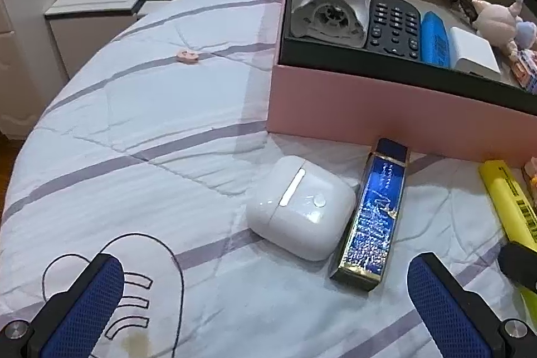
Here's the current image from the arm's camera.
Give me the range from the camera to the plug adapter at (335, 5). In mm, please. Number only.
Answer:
215
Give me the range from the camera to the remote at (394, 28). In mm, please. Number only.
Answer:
230
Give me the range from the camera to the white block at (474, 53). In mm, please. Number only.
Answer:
215
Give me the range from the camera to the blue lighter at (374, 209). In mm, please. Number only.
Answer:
146
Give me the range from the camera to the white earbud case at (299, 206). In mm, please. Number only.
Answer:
140
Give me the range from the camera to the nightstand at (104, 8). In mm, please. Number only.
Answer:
786
